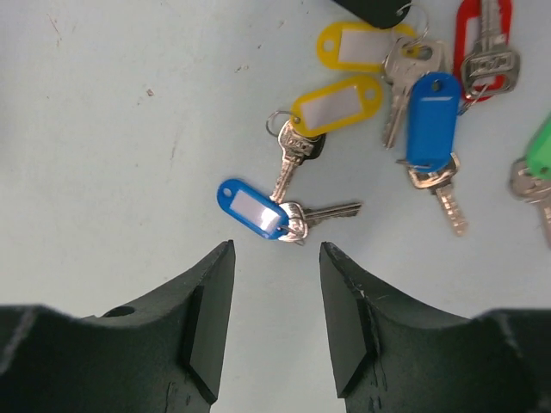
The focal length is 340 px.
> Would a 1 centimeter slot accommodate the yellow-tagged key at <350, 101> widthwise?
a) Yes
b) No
b) No
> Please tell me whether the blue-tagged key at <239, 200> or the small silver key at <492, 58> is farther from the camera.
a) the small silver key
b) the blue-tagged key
b) the blue-tagged key
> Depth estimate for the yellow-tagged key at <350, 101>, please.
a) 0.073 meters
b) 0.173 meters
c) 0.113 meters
b) 0.173 meters
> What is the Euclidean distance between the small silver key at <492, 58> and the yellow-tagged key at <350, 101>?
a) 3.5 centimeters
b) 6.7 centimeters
b) 6.7 centimeters
